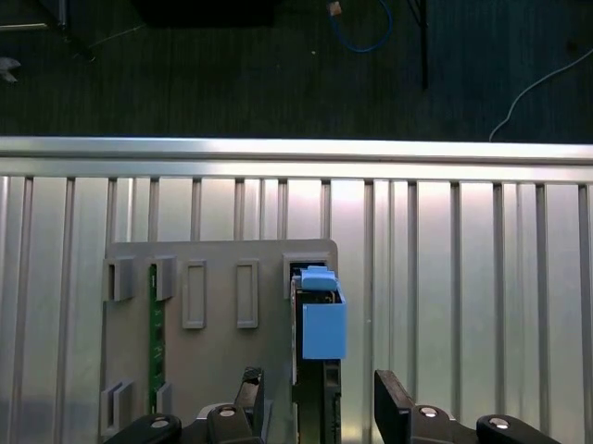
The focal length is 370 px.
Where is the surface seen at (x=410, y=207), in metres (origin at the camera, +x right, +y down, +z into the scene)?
(0.105, -0.017, 0.339)

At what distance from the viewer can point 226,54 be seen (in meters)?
1.189

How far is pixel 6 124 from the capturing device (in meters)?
1.181

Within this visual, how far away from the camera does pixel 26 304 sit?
331 mm

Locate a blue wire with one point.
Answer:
(364,50)

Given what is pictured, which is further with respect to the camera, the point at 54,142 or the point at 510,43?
the point at 510,43

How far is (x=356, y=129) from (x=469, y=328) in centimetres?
93.4

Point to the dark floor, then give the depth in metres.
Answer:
(186, 65), 1.186 metres

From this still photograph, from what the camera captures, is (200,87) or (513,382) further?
(200,87)

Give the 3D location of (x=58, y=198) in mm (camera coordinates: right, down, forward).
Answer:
(-221, -26, 336)

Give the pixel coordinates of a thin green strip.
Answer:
[156, 324]

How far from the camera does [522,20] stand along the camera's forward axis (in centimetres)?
120.7

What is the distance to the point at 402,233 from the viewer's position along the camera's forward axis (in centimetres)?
33.6

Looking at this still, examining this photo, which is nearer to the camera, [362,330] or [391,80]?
[362,330]

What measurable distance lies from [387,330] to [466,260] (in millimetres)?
97

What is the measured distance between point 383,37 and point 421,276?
3.624 feet

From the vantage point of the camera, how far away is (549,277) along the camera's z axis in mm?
333

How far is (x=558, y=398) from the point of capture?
32.7cm

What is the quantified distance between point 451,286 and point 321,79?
1.007 metres

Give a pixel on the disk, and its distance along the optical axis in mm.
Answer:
(321, 327), 173 mm

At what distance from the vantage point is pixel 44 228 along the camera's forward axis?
335 millimetres
